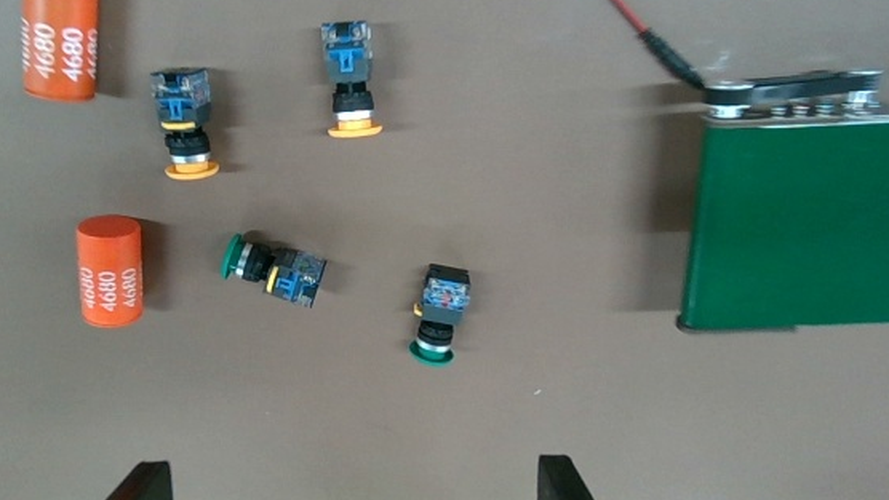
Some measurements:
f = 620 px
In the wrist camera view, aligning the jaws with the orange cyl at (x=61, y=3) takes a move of 21.3cm to the left and 19.6cm up.
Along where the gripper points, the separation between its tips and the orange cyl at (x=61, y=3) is 26.0cm.
